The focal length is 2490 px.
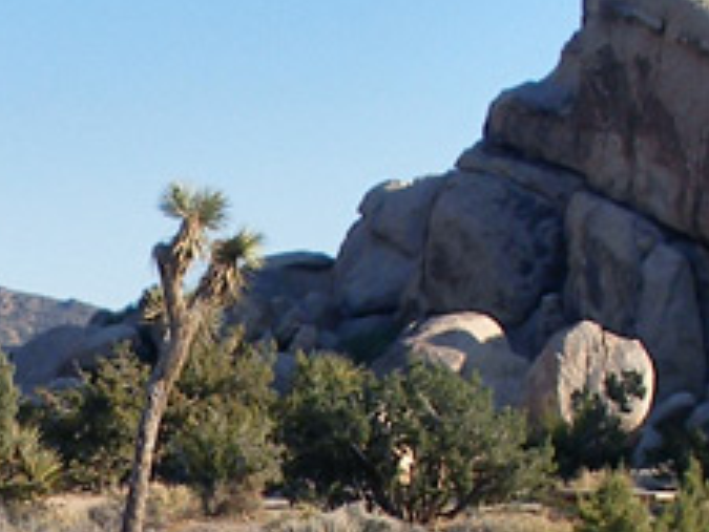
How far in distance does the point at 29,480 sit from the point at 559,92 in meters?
29.9

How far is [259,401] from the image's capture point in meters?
40.7

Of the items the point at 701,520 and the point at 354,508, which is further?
the point at 354,508

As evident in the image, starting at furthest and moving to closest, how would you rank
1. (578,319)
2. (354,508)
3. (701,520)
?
(578,319) → (354,508) → (701,520)

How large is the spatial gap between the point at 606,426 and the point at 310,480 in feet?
38.4

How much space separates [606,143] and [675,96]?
9.46ft

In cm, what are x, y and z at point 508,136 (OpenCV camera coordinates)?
(373, -324, 6427)

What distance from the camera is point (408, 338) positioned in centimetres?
5651

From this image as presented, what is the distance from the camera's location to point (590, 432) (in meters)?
44.3

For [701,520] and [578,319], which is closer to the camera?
[701,520]

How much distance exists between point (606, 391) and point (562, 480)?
11.7m

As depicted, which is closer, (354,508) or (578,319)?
(354,508)

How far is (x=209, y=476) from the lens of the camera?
32.4m

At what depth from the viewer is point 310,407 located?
34798mm

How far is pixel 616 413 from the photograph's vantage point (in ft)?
157

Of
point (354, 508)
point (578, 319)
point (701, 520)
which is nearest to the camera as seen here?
point (701, 520)

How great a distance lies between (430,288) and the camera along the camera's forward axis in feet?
204

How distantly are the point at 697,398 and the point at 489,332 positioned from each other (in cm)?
616

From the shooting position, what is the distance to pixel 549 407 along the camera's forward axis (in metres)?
48.7

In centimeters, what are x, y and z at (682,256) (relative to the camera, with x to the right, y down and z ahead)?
(706, -24, 5790)

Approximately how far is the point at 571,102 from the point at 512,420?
28.9m

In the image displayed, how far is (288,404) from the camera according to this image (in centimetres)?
3607

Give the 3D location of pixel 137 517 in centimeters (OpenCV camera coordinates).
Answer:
(-168, 196, 1948)
